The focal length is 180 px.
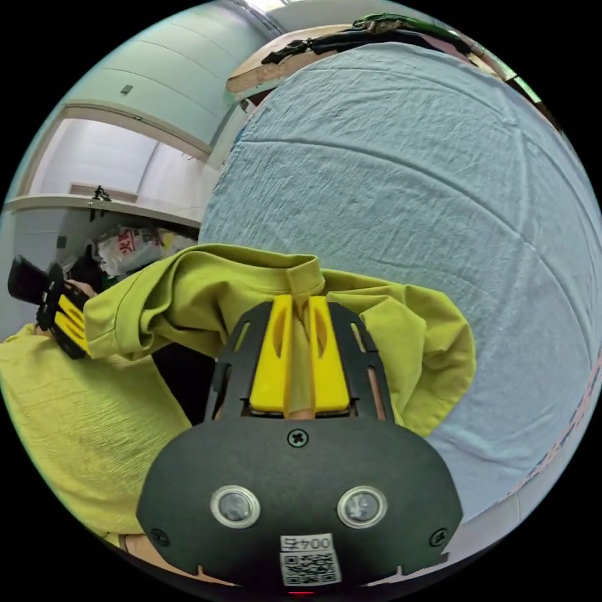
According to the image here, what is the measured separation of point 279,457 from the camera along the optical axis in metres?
0.040

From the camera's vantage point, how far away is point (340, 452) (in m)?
0.041

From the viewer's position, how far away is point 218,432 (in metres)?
0.045

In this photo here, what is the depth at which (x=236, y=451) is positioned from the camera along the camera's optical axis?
41 mm

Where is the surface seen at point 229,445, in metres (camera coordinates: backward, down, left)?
(-0.042, 0.044, 0.023)

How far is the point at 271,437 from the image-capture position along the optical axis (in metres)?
0.045

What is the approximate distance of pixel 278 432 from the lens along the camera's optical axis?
0.153 feet

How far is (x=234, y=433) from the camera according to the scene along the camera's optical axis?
1.80 inches

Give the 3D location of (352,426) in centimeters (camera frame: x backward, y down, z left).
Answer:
(-4.8, 3.9, -1.6)

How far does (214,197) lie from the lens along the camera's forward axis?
0.223 meters

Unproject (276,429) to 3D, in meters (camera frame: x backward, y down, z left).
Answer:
(-0.047, 0.039, 0.008)

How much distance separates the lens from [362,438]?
0.144 feet
